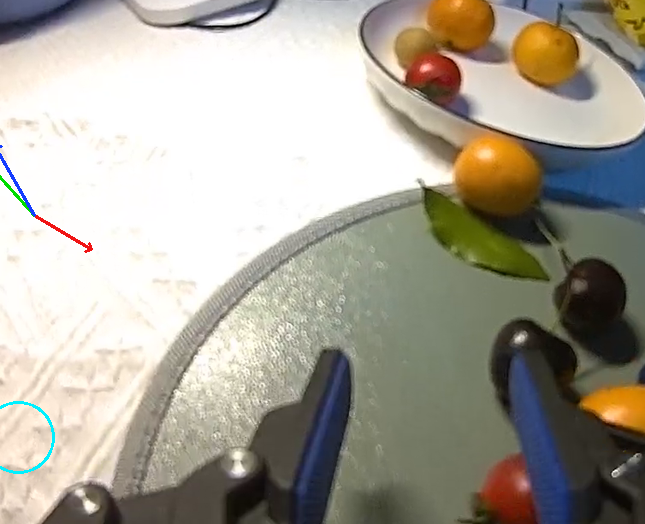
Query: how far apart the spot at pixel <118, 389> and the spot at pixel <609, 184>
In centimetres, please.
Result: 24.9
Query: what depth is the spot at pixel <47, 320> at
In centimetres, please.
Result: 16.5
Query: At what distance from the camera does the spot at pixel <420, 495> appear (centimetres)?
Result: 13.8
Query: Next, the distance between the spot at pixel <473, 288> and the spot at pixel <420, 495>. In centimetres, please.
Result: 8.4
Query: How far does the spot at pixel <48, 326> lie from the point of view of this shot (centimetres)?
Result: 16.3
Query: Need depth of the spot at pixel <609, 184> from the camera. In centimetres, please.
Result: 24.7
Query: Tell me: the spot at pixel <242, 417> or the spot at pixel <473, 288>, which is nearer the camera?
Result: spot at pixel <242, 417>
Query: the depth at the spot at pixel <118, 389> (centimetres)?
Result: 15.3
